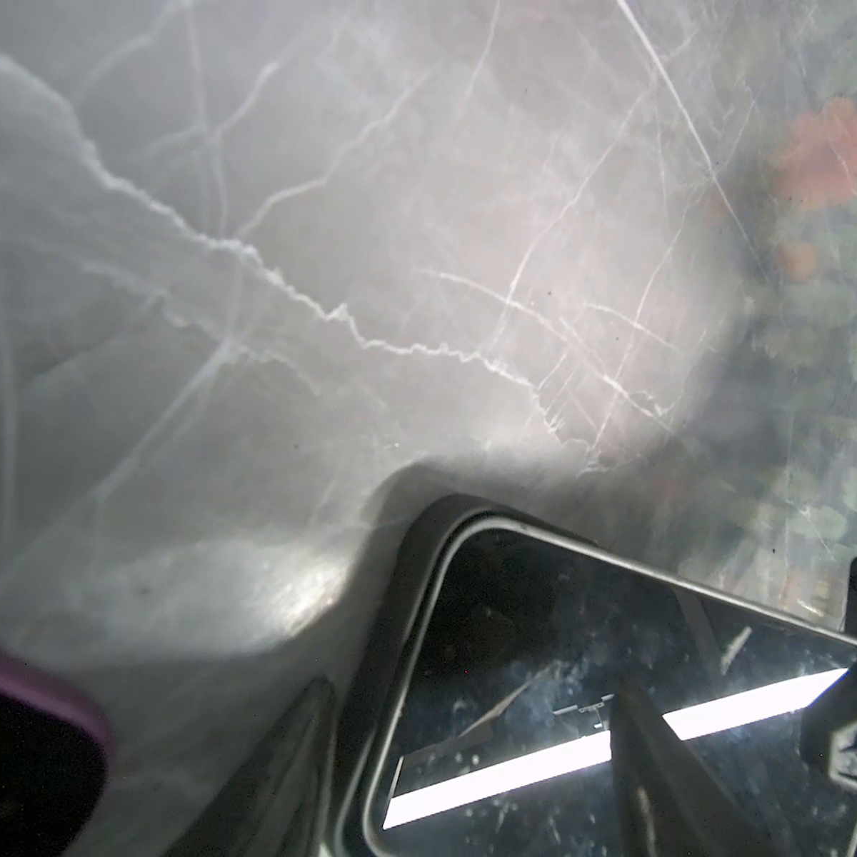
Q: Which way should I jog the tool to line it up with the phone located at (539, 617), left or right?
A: Hmm, right.
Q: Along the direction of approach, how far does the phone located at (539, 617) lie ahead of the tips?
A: Roughly 0.020 meters.
